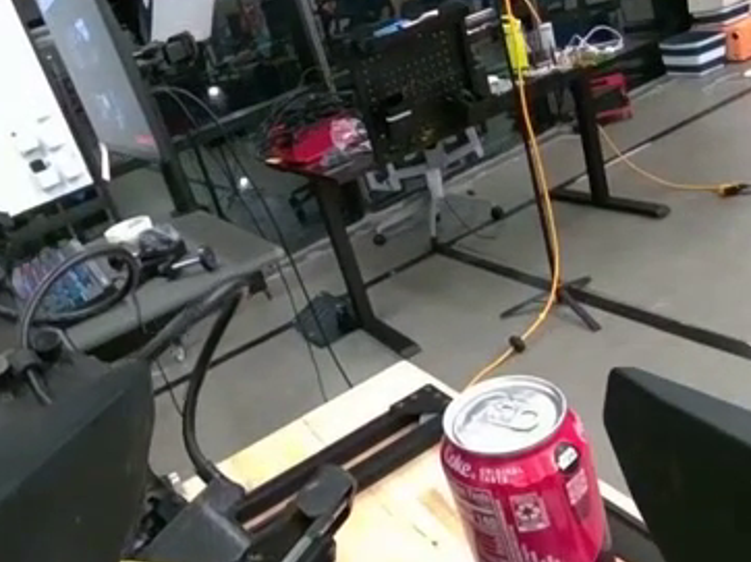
For the fingertips to be even with the lid at 507,413, the arm must advance 16.1 cm.
Relative to where the gripper currently aims, the tall red can at 515,453 lies 6.4 cm right and 10.9 cm down.
Horizontally, the lid at 507,413 is offset from the gripper to the right.
The up/down move of the end effector in its own frame that lines it up with the lid at 507,413 is 10.6 cm down.
